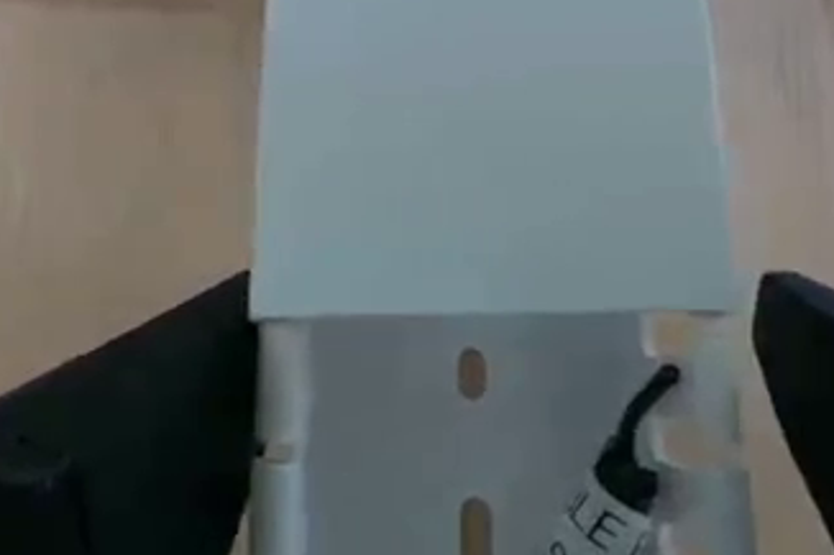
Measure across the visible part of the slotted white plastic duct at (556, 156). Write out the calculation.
Real span ≈ 4.9 cm
Edges: (263, 154), (721, 158)
Span in pixels = √((721 − 263)² + (158 − 154)²) = 458 px
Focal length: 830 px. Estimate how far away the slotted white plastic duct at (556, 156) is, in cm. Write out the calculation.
Distance from the camera = focal length × real span / span in pixels = 830 × 4.9 / 458 = 8.9 cm
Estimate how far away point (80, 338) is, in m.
0.131
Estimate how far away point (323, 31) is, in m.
0.092
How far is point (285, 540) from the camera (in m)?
0.083
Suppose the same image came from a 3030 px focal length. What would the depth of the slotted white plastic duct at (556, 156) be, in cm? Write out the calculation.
Distance from the camera = focal length × real span / span in pixels = 3030 × 4.9 / 458 = 32.4 cm
